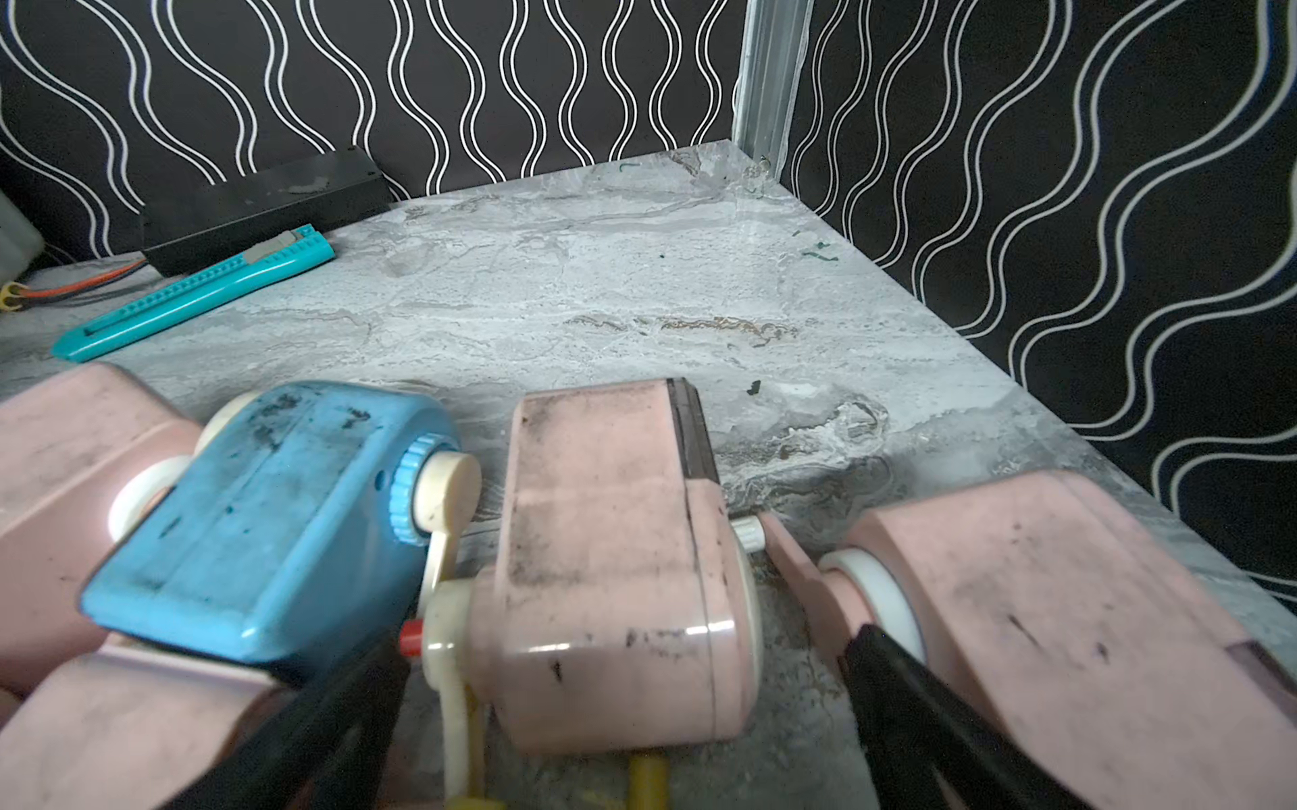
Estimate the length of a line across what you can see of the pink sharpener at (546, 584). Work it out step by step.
True span ≈ 7.7 cm
Opposite edges: (425, 612), (739, 541)
Apparent span = sqrt((739 - 425)^2 + (612 - 541)^2) = 322 px
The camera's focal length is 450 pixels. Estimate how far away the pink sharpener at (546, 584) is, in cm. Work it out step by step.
Distance from the camera = focal length * true span / apparent span = 450 * 7.7 / 322 = 10.8 cm
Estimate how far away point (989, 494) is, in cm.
11.1
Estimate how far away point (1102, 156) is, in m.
0.198
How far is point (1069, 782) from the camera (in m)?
0.077
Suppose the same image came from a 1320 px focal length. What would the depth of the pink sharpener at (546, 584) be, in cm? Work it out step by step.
Distance from the camera = focal length * true span / apparent span = 1320 * 7.7 / 322 = 31.6 cm
